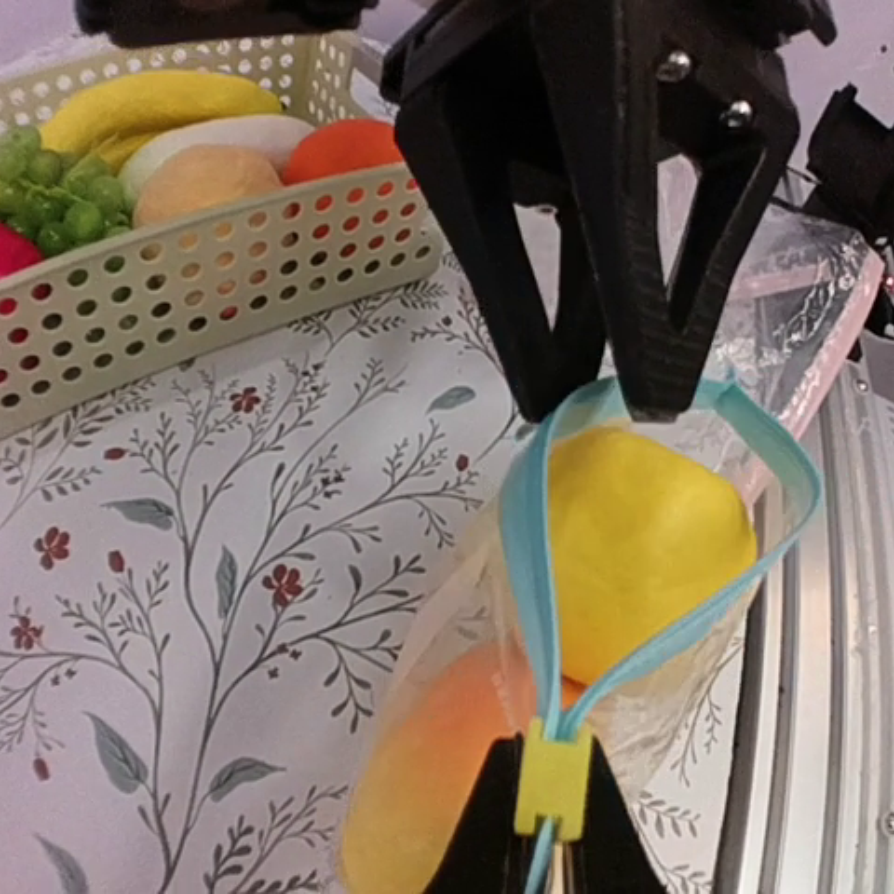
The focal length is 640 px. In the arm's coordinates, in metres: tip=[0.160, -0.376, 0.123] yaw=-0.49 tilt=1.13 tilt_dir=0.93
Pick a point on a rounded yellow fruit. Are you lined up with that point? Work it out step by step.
Rounded yellow fruit: at (652, 531)
Where the gripper would land if lowered vertically: (438, 809)
Gap right in the image ≈ 0.032 m
Gap up in the image ≈ 0.057 m
Image right, in the arm's axes = (cos(yaw), sin(yaw)) = (cos(-0.49), sin(-0.49)) = (0.882, -0.471)
Image up, in the arm's axes = (-sin(yaw), cos(yaw)) = (0.471, 0.882)
Move = gap right · image right + gap up · image up = 0.032 · (0.882, -0.471) + 0.057 · (0.471, 0.882) = (0.055, 0.035) m
New position = tip + move = (0.160, -0.376) + (0.055, 0.035) = (0.215, -0.341) m
Length of the move = √(0.055² + 0.035²) = 0.065 m
Lined up (within 0.02 m)? 0.065 ≥ 0.02, so no
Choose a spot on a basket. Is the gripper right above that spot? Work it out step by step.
Basket: at (110, 311)
Where the gripper would land if lowered vertically: (438, 809)
Gap right in the image ≈ -0.153 m
Gap up in the image ≈ 0.147 m
Image right, in the arm's axes = (cos(yaw), sin(yaw)) = (cos(-0.49), sin(-0.49)) = (0.882, -0.471)
Image up, in the arm's axes = (-sin(yaw), cos(yaw)) = (0.471, 0.882)
Move = gap right · image right + gap up · image up = -0.153 · (0.882, -0.471) + 0.147 · (0.471, 0.882) = (-0.066, 0.202) m
New position = tip + move = (0.160, -0.376) + (-0.066, 0.202) = (0.094, -0.174) m
Length of the move = √((-0.066)² + 0.202²) = 0.213 m
Lined up (within 0.02 m)? 0.213 ≥ 0.02, so no
